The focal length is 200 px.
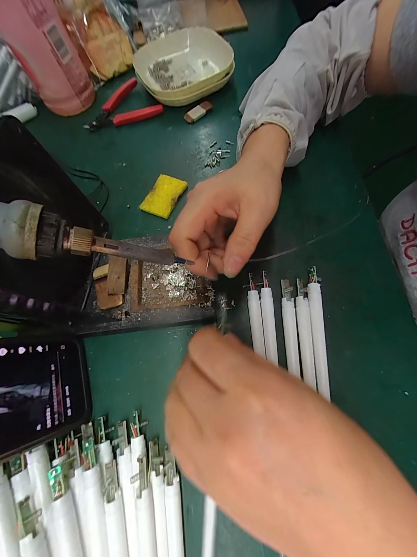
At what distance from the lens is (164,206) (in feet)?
0.817

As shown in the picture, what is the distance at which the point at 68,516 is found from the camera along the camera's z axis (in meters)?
0.137

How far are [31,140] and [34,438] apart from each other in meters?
0.207

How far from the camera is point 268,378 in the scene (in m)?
0.095

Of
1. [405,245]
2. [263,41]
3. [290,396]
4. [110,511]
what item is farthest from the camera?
[263,41]

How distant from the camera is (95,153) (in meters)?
0.299

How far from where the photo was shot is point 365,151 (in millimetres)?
329

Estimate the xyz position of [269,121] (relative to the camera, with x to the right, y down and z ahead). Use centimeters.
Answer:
(5.8, -14.8, 19.3)

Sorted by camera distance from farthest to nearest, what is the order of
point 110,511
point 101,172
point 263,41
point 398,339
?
point 263,41 > point 101,172 > point 398,339 > point 110,511

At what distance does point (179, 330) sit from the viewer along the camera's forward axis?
0.668ft

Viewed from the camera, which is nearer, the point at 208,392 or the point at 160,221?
the point at 208,392

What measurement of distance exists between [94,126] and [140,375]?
0.361m

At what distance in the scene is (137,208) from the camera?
258mm

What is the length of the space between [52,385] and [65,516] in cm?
8.4

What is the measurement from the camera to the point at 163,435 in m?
0.171

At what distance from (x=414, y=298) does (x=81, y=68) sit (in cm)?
52.4

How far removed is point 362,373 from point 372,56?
12.10 inches

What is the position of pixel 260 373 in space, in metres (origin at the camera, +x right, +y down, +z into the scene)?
(0.025, 0.045, 0.098)

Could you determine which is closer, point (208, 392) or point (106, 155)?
point (208, 392)

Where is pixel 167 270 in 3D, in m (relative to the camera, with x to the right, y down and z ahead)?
(-0.044, -0.008, 0.222)

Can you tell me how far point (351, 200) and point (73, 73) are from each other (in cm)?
41.8

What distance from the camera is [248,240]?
148 mm
